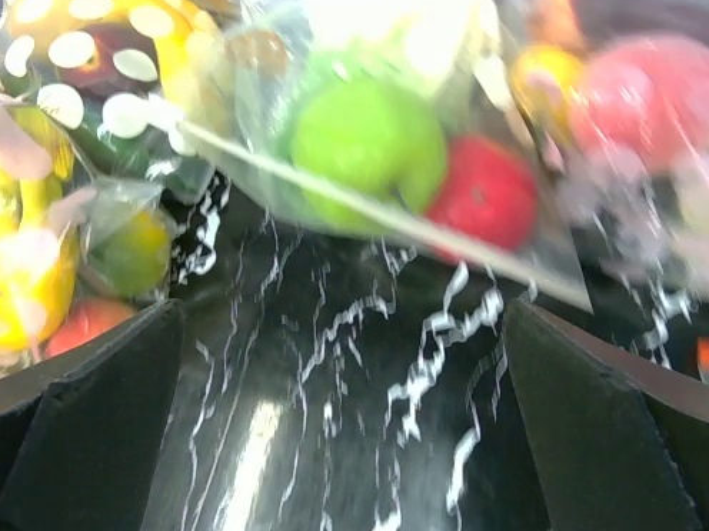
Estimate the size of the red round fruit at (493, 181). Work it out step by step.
True span ~ 5.4 cm
Opposite edges: (473, 239), (506, 149)
Span in the image = sqrt((506 - 473)**2 + (239 - 149)**2) = 96 px
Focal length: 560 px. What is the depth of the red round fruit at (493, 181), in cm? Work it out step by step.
Depth = focal length * true span / span in the image = 560 * 5.4 / 96 = 31.5 cm
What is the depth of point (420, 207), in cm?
28.4
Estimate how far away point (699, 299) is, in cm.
34.5
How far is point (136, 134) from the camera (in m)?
0.361
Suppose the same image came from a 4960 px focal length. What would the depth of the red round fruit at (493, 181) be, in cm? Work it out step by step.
Depth = focal length * true span / span in the image = 4960 * 5.4 / 96 = 279.0 cm
